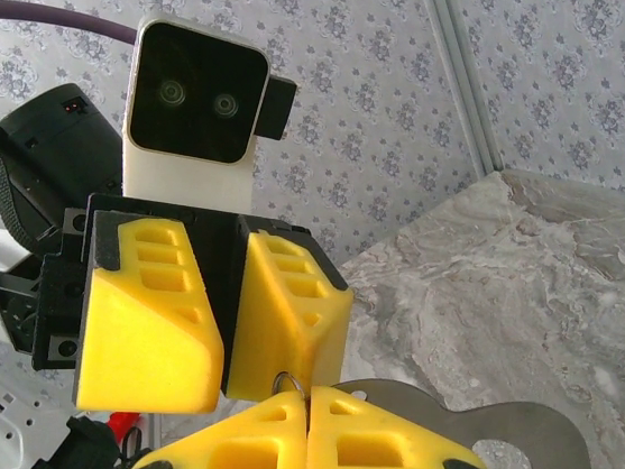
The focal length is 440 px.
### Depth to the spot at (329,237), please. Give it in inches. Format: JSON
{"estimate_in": 32.2}

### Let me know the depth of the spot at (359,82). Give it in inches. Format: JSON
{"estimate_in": 29.8}

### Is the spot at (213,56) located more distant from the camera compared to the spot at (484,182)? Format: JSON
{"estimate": false}

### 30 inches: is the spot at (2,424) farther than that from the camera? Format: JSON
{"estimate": false}

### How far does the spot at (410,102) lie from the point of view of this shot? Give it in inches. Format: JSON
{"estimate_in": 31.4}

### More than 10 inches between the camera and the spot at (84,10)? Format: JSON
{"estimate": true}

